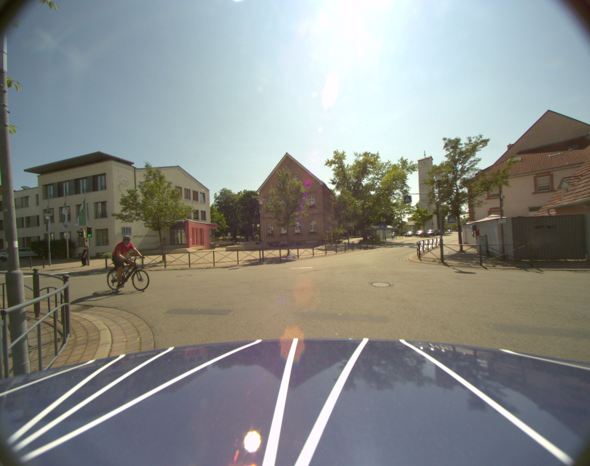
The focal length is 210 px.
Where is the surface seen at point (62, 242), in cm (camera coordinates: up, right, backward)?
(-88, -2751, -2441)

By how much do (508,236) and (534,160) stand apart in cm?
2381

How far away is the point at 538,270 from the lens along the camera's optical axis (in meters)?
8.24

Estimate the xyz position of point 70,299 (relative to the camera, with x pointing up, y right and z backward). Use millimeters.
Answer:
(-2044, -7211, -6635)

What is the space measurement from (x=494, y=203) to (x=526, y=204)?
2489mm

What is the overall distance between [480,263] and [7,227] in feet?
208

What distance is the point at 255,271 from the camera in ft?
36.6

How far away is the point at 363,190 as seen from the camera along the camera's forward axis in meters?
33.2

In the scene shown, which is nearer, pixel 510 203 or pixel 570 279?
pixel 570 279

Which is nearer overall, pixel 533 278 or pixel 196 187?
pixel 533 278

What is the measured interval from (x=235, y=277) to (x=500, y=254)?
1238 cm

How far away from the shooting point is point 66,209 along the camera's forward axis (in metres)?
22.7

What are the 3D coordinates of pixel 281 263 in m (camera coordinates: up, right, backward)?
(-2.02, -1.04, -14.95)

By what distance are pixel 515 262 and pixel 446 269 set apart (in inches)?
126

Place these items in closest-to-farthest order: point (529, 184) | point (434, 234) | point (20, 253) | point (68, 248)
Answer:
point (529, 184) → point (68, 248) → point (20, 253) → point (434, 234)

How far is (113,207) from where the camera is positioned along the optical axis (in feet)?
78.1

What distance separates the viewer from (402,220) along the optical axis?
252ft

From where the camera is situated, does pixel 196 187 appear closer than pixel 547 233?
No

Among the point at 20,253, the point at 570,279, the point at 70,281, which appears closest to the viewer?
the point at 570,279

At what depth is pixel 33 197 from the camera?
33.1 m

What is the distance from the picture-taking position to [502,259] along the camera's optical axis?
9623mm

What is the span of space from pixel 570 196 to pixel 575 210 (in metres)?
1.85

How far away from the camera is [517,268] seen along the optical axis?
8.72 m
